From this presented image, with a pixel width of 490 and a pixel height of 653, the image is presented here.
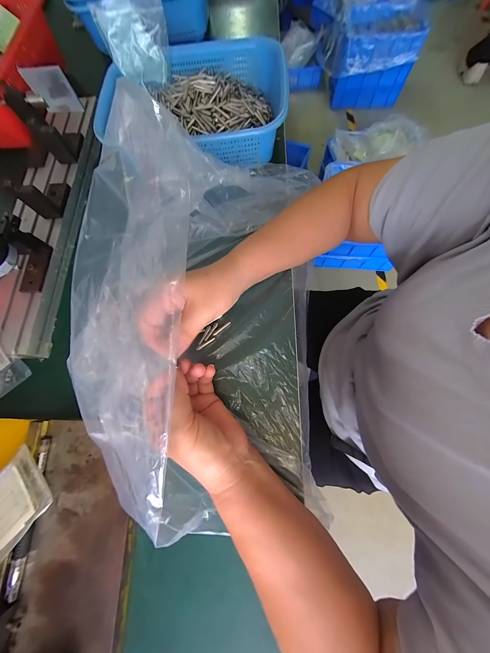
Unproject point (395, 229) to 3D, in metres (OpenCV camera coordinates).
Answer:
(0.173, -0.111, 0.253)

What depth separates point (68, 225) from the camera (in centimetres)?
35.2

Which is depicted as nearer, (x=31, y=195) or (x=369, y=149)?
(x=31, y=195)

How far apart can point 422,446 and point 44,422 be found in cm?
40.2

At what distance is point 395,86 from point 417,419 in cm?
202.8

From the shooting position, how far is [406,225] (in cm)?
24.1

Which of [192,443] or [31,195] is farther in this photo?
[31,195]

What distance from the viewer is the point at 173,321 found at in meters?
0.22

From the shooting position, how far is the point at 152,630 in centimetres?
23.3

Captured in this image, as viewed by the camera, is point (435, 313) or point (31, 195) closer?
point (435, 313)

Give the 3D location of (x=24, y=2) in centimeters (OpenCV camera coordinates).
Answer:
(-42.1, -61.9, 42.1)

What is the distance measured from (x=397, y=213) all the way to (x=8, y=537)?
528 mm

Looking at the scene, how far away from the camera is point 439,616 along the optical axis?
6.37 inches

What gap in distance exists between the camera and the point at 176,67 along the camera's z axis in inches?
14.94

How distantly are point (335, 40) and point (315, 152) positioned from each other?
0.57 metres

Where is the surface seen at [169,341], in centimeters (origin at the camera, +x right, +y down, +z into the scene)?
(-7.4, 1.5, 21.8)

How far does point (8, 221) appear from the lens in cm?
27.0

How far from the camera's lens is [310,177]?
0.33m

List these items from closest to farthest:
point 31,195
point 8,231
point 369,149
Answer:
point 8,231 → point 31,195 → point 369,149

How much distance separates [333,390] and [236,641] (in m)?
0.32

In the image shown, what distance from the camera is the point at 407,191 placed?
22.6cm

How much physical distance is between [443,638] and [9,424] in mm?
457

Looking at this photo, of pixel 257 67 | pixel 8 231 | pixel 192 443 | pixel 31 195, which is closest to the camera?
pixel 192 443
